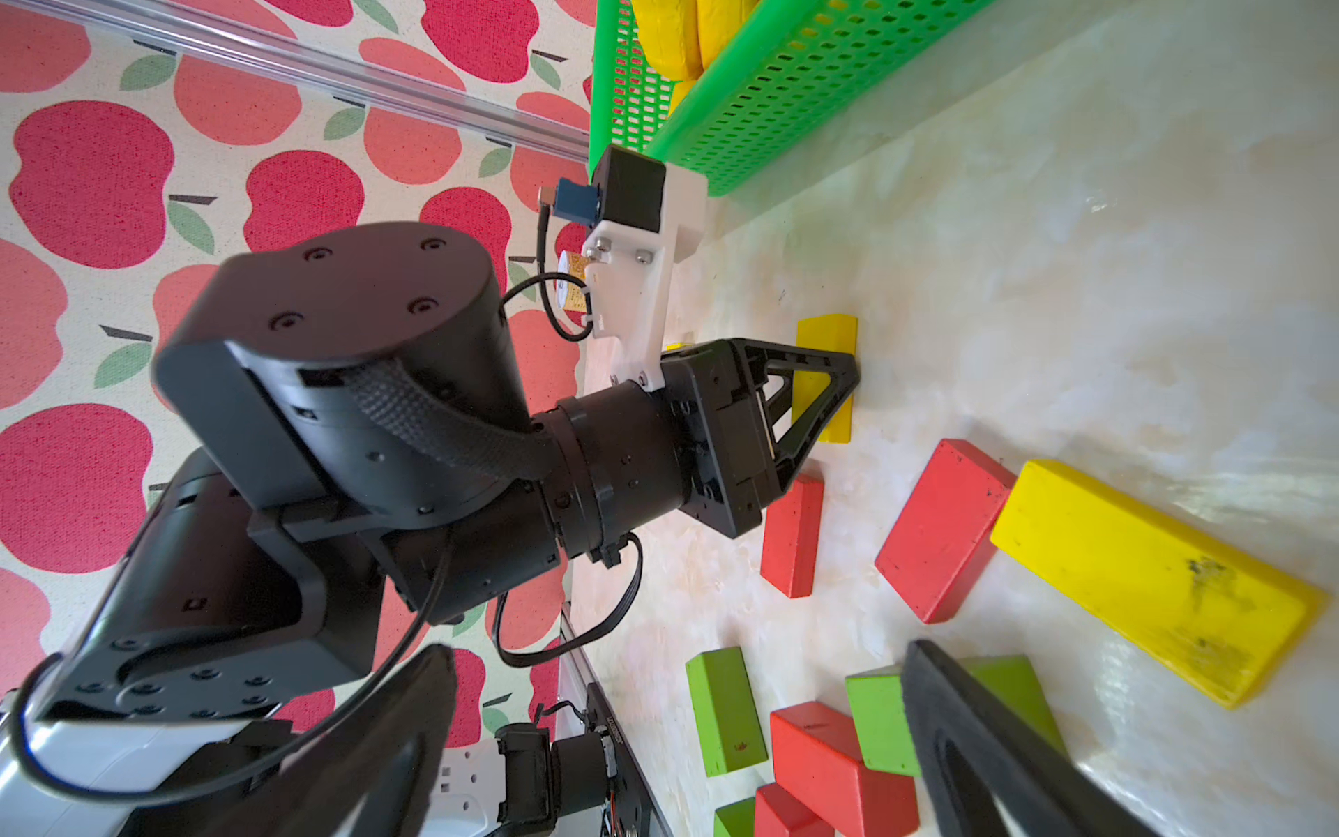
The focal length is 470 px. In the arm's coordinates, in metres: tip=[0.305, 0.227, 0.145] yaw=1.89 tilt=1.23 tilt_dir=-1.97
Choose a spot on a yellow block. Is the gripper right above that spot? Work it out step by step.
Yellow block: at (1183, 594)
Where the gripper would land: (1058, 612)
Error right in the image ≈ 0.035 m
Error up in the image ≈ 0.011 m
Image right, in the arm's axes = (cos(yaw), sin(yaw)) = (cos(1.89), sin(1.89)) = (-0.314, 0.949)
Image up, in the arm's axes = (-sin(yaw), cos(yaw)) = (-0.949, -0.314)
Move = error right * image right + error up * image up = 0.035 * (-0.314, 0.949) + 0.011 * (-0.949, -0.314) = (-0.021, 0.030) m
Goal = tip + move = (0.305, 0.227) + (-0.021, 0.030) = (0.284, 0.257) m
Length of the move = sqrt((-0.021)^2 + 0.030^2) = 0.037 m
Lined up (within 0.02 m)? 0.037 >= 0.02, so no
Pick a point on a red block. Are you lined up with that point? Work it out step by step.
Red block: at (936, 550)
Where the gripper would land: (1058, 612)
Error right in the image ≈ -0.032 m
Error up in the image ≈ 0.016 m
Image right, in the arm's axes = (cos(yaw), sin(yaw)) = (cos(1.89), sin(1.89)) = (-0.314, 0.949)
Image up, in the arm's axes = (-sin(yaw), cos(yaw)) = (-0.949, -0.314)
Move = error right * image right + error up * image up = -0.032 * (-0.314, 0.949) + 0.016 * (-0.949, -0.314) = (-0.005, -0.035) m
Goal = tip + move = (0.305, 0.227) + (-0.005, -0.035) = (0.300, 0.192) m
Length of the move = sqrt((-0.005)^2 + (-0.035)^2) = 0.035 m
Lined up (within 0.02 m)? 0.035 >= 0.02, so no
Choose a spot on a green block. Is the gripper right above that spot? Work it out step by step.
Green block: at (718, 675)
Where the gripper would land: (1058, 612)
Error right in the image ≈ -0.189 m
Error up in the image ≈ -0.068 m
Image right, in the arm's axes = (cos(yaw), sin(yaw)) = (cos(1.89), sin(1.89)) = (-0.314, 0.949)
Image up, in the arm's axes = (-sin(yaw), cos(yaw)) = (-0.949, -0.314)
Move = error right * image right + error up * image up = -0.189 * (-0.314, 0.949) + (-0.068) * (-0.949, -0.314) = (0.124, -0.158) m
Goal = tip + move = (0.305, 0.227) + (0.124, -0.158) = (0.429, 0.069) m
Length of the move = sqrt(0.124^2 + (-0.158)^2) = 0.201 m
Lined up (within 0.02 m)? 0.201 >= 0.02, so no
